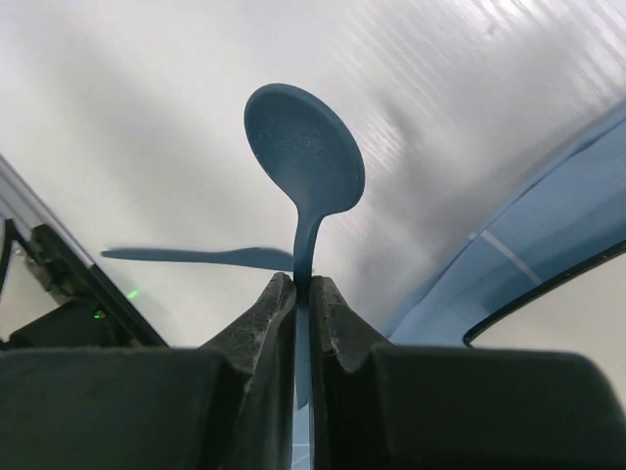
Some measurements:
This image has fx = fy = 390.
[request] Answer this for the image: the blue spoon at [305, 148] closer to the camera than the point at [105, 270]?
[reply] Yes.
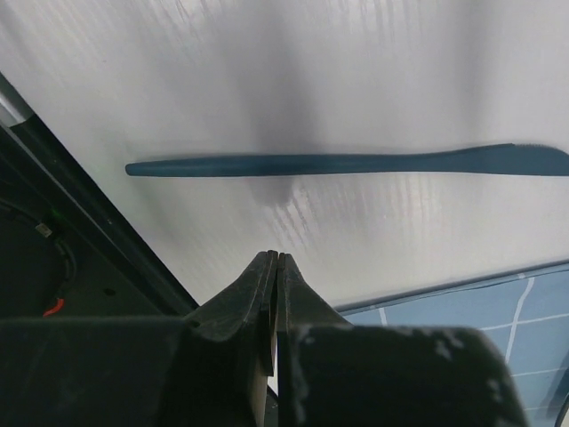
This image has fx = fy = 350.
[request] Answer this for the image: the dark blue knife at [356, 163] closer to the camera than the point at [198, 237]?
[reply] Yes.
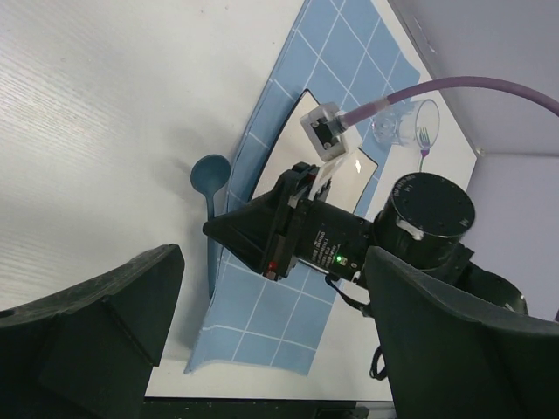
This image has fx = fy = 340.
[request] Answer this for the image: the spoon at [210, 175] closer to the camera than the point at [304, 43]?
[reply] Yes.
